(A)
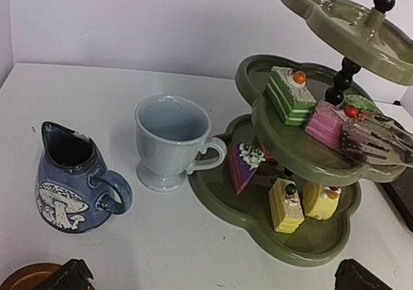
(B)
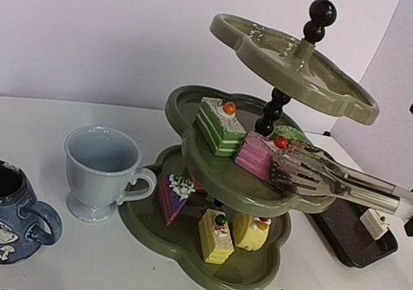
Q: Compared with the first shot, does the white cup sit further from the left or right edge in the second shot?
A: right
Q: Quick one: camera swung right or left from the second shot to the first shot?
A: left
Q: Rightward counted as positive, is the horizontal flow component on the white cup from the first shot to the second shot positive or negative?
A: negative
